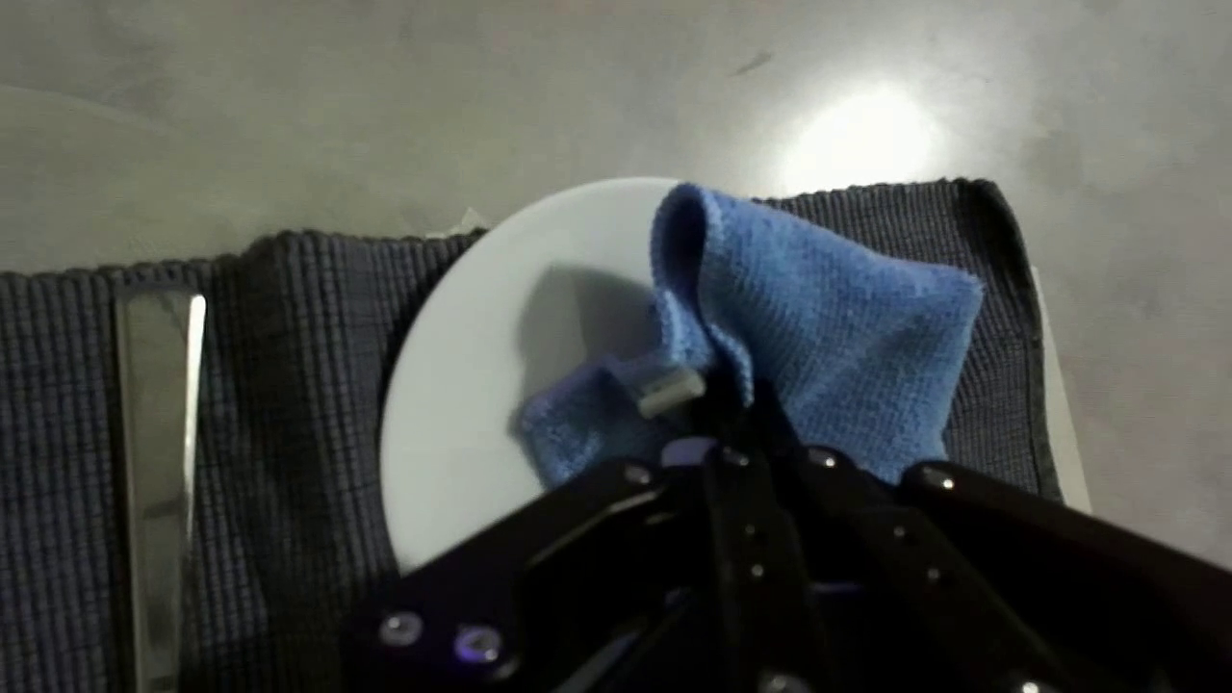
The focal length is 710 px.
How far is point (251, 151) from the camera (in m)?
0.17
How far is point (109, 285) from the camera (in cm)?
15.5
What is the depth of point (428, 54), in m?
0.18
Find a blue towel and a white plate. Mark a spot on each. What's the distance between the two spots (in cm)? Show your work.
Blue towel: at (819, 316), depth ≈ 15.6 cm
White plate: at (536, 306), depth ≈ 17.5 cm
Gap across the image ≈ 6.5 cm
Depth gap = 17.5 - 15.6 = 1.9 cm
Straight-line distance = √(gap across the image² + depth gap²) = √(6.5² + 1.9²) = 6.8 cm
